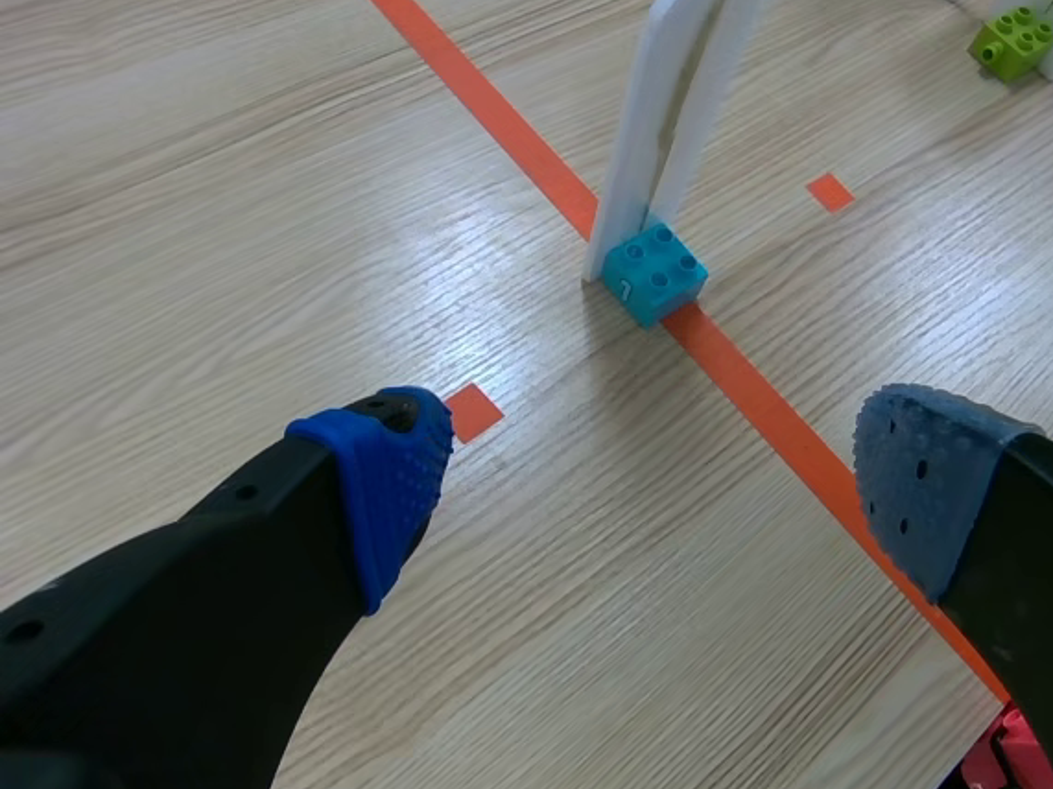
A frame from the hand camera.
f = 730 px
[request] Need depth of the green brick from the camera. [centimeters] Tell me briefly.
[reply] The green brick sits about 40.5 cm away.
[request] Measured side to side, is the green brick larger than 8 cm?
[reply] no
